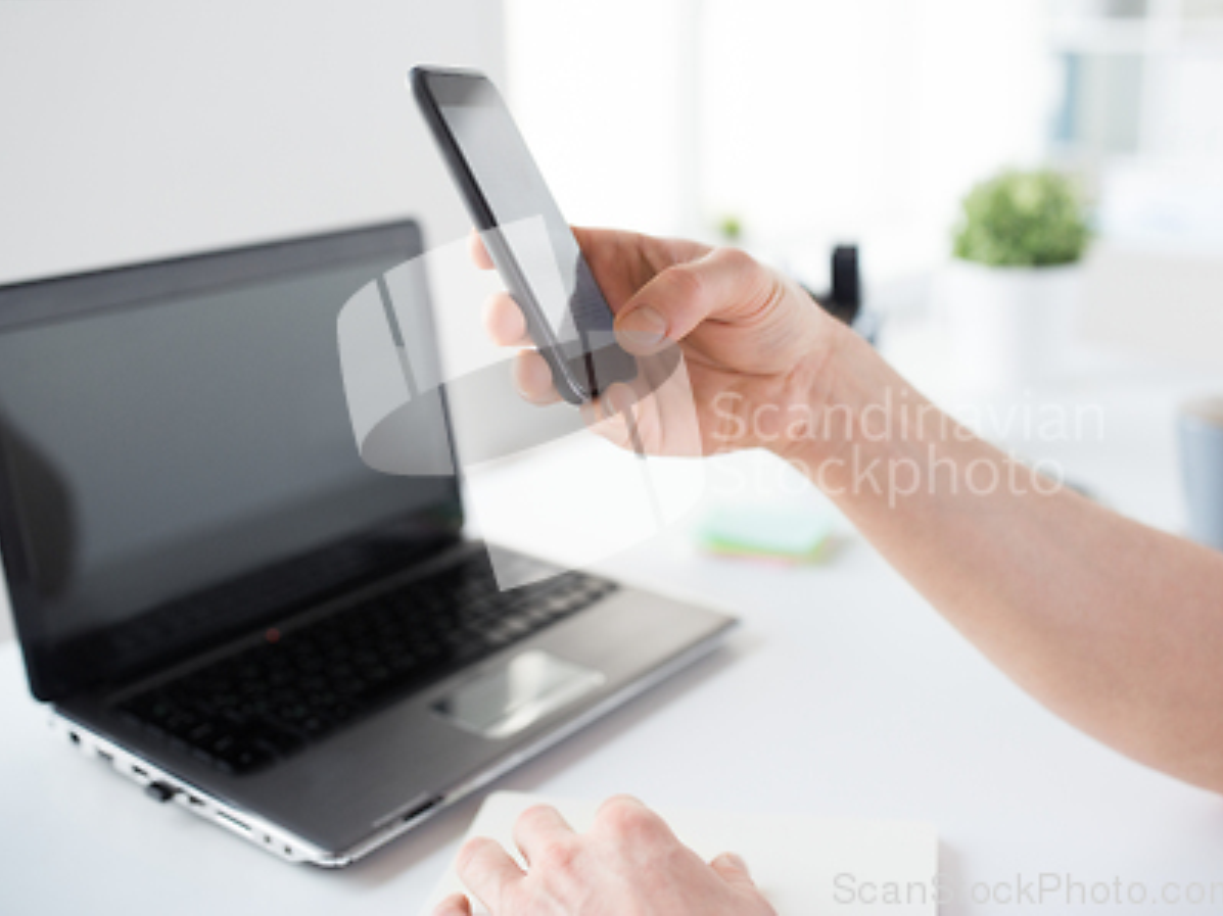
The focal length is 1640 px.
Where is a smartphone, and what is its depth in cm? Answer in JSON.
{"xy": [525, 231], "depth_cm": 67.7}
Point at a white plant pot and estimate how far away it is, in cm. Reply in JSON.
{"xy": [1009, 320], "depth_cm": 129.0}
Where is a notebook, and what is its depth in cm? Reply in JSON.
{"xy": [770, 856], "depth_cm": 71.1}
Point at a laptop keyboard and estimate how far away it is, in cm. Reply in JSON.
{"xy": [347, 666], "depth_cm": 83.6}
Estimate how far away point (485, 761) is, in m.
0.762
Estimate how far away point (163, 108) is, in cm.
127.5
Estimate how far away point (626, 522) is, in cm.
84.3
